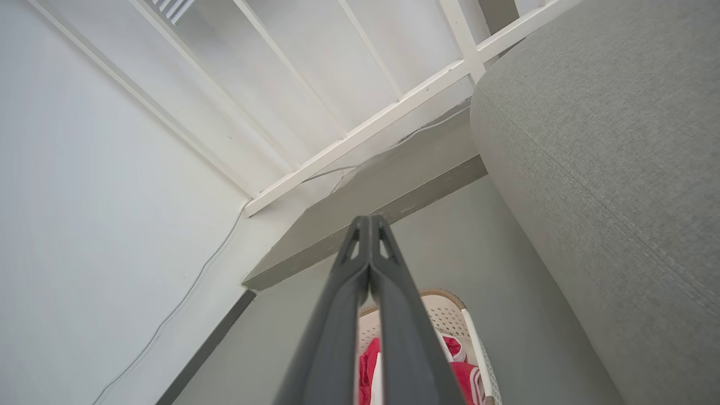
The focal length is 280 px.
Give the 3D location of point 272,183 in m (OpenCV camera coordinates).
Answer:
(-0.317, -0.065, 1.003)

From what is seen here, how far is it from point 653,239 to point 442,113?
2.870ft

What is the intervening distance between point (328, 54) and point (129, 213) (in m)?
0.787

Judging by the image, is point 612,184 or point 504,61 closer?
point 612,184

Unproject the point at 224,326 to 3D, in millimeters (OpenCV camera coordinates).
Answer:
(-489, 453, 987)

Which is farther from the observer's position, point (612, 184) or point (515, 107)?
point (515, 107)

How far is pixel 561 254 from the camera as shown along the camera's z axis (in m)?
0.261

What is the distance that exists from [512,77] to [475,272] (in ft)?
1.240

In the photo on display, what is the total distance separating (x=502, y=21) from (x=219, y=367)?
1.420 metres

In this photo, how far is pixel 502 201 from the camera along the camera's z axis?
0.650 m

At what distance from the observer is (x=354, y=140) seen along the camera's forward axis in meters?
0.820

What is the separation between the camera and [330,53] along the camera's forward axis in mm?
913

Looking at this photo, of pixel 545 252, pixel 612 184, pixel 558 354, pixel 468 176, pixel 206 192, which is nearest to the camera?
pixel 612 184

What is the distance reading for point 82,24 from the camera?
67.3 cm

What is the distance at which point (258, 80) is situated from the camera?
0.949 meters

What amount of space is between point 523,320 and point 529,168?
12.01 inches

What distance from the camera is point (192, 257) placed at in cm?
90.3

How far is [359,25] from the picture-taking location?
65.5 cm

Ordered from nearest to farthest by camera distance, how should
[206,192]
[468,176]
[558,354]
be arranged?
[558,354], [468,176], [206,192]

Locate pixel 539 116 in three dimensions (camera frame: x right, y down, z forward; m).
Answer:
(0.192, -0.091, 0.291)

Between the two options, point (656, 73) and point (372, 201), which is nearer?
point (656, 73)

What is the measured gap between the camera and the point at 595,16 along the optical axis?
1.020 ft

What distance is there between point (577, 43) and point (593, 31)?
0.018m
